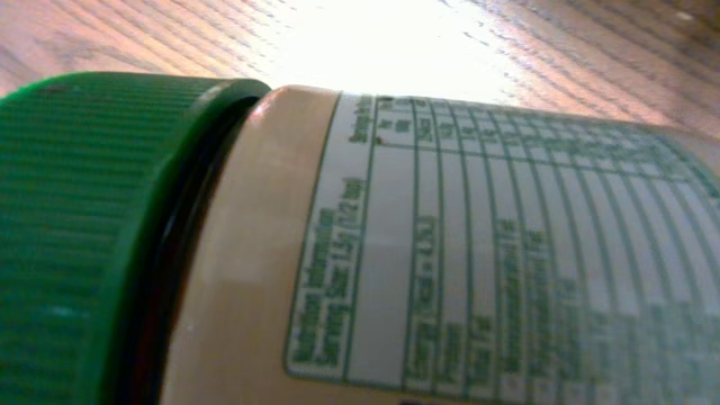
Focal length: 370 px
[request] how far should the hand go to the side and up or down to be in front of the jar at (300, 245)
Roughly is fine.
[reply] Adjust 8 millimeters to the left and 44 millimeters up.
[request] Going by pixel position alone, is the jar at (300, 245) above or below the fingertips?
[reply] In the photo, the jar at (300, 245) is above the fingertips.
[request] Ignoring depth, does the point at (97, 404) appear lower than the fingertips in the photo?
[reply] Yes.
